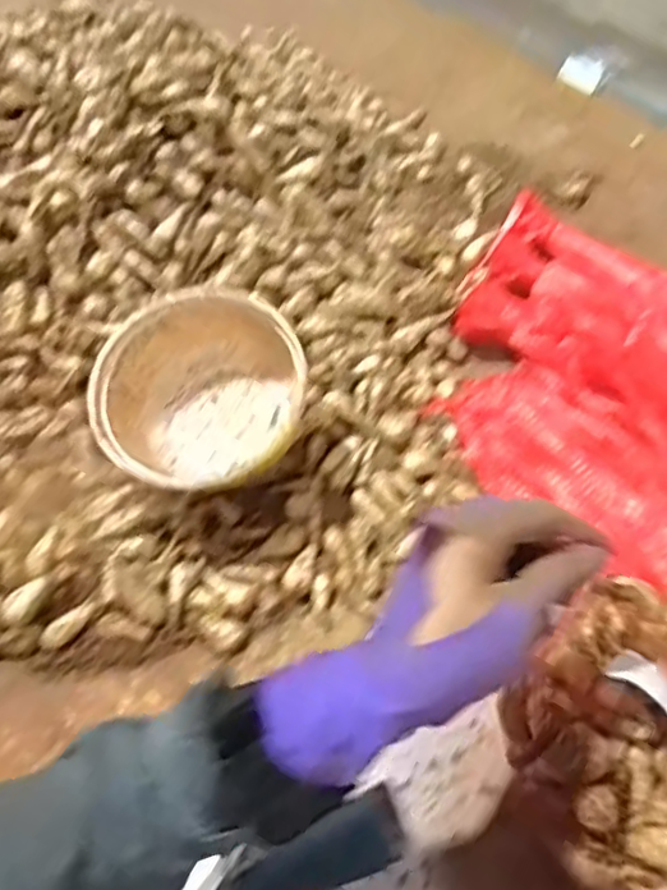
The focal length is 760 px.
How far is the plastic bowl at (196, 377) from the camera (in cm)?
64.4
